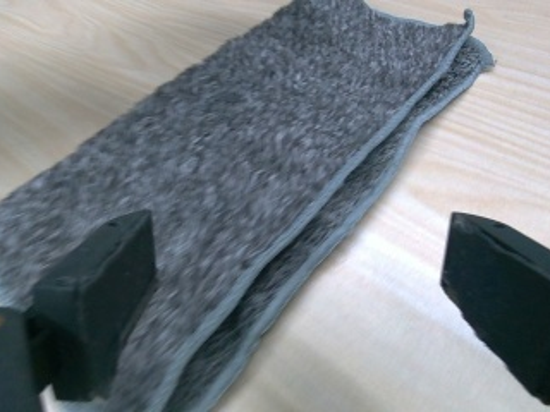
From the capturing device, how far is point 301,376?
134mm

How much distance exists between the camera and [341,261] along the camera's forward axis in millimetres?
161

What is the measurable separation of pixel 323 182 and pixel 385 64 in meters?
0.10

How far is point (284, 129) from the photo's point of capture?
0.21m

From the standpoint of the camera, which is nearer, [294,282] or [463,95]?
[294,282]

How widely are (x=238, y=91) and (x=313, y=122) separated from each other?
53 mm

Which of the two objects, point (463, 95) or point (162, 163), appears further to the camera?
point (463, 95)

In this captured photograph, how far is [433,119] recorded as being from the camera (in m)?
0.21

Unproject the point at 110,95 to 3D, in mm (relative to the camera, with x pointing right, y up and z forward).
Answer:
(-110, 74, 247)

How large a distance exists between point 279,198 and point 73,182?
107 mm

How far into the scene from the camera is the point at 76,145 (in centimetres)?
21.8

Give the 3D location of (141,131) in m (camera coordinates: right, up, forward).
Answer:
(-0.075, 0.042, 0.209)

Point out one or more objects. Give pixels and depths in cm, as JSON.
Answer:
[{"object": "folded towel", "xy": [246, 163], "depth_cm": 19.3}]

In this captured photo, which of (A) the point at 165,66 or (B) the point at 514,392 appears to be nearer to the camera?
(B) the point at 514,392

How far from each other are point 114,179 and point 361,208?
0.12 m

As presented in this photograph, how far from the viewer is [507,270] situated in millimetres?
75

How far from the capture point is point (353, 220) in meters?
0.17

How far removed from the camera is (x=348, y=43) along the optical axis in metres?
0.25
